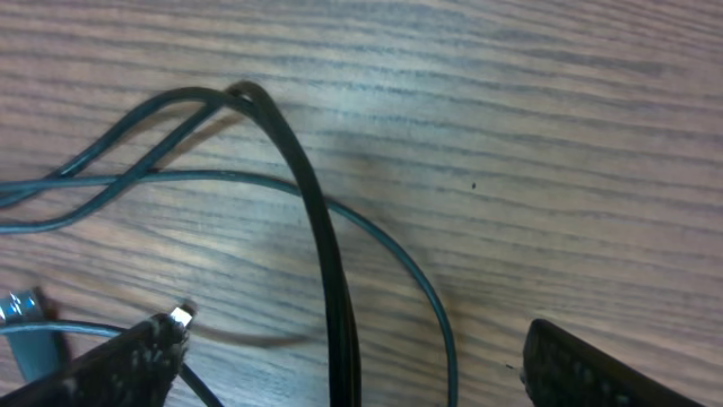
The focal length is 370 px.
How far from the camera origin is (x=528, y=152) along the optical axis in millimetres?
160

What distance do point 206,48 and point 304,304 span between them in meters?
0.119

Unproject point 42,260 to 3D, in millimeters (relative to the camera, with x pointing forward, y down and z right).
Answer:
(162, 26, -141)

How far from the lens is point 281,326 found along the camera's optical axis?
16.6 cm

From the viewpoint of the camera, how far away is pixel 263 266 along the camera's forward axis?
163 mm

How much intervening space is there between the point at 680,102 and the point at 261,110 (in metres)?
0.182

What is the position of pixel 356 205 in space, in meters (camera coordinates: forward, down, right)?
(0.161, 0.002, -0.001)

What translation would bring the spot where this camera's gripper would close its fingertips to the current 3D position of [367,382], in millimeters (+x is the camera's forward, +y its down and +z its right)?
(74, 49, 4)

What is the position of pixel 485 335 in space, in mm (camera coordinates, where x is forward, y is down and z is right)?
(167, 61, 58)

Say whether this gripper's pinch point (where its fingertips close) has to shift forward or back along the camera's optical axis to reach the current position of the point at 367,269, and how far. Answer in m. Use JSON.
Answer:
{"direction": "forward", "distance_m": 0.069}

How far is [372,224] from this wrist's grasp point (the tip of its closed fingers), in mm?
71

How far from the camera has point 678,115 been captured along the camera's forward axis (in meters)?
0.159

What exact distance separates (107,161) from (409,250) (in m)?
0.138

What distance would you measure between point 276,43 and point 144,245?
0.106m

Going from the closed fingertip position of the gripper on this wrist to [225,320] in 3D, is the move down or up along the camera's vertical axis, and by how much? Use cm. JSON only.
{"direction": "down", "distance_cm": 1.9}

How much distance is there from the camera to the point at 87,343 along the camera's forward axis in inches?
6.53

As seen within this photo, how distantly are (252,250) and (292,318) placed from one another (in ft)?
0.116

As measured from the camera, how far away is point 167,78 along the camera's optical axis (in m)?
0.156

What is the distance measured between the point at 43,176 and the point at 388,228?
0.152 meters

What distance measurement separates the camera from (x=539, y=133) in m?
0.159

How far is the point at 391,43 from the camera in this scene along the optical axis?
155 mm

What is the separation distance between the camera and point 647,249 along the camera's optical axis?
0.164m
